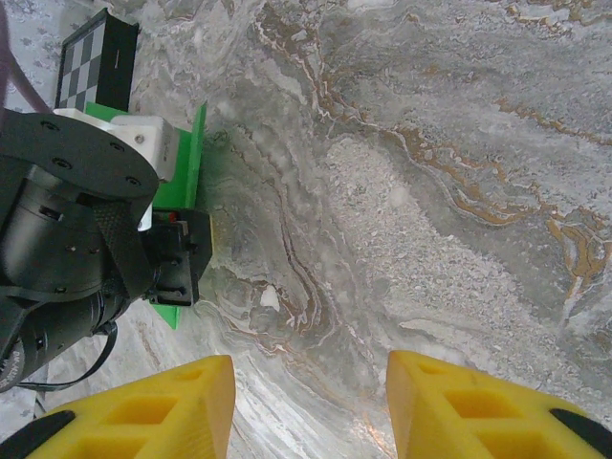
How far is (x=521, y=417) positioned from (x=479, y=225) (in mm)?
142

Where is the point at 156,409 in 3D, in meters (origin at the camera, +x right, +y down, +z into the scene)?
(-0.029, 0.035, 0.072)

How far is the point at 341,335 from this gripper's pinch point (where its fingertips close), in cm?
15.1

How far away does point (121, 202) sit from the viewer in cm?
14.5

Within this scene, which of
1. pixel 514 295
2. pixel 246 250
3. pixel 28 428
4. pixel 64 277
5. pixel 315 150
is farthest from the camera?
pixel 246 250

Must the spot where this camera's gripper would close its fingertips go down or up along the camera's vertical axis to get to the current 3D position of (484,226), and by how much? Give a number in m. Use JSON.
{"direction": "up", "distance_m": 0.037}

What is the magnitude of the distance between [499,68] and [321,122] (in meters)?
0.117

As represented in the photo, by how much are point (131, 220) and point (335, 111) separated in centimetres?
16.0

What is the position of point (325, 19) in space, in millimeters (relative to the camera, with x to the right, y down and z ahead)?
(13, -154, 271)

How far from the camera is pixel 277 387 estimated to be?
0.896 feet

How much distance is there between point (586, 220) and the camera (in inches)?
6.28

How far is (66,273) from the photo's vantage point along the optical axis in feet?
0.487

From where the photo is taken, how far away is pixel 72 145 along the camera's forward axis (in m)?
0.146

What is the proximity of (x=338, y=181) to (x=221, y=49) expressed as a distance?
208 millimetres

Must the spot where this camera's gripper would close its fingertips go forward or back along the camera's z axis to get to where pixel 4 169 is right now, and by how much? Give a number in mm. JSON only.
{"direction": "forward", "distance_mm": 28}

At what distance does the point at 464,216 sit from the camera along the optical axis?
19.4 centimetres

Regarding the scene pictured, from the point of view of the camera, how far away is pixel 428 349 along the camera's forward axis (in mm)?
201

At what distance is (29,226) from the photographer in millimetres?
134

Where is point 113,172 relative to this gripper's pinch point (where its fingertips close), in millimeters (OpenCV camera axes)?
(-80, -59, 57)

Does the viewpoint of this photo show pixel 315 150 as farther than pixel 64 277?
Yes

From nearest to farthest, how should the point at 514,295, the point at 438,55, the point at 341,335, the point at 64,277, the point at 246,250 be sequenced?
the point at 64,277, the point at 514,295, the point at 438,55, the point at 341,335, the point at 246,250

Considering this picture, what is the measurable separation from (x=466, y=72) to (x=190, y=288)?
0.217 m

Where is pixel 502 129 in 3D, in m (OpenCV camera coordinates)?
(0.098, -0.050, 0.185)

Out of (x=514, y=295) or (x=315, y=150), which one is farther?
(x=315, y=150)

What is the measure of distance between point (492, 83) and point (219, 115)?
243 mm

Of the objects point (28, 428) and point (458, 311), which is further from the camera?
point (458, 311)

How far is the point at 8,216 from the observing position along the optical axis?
0.132 metres
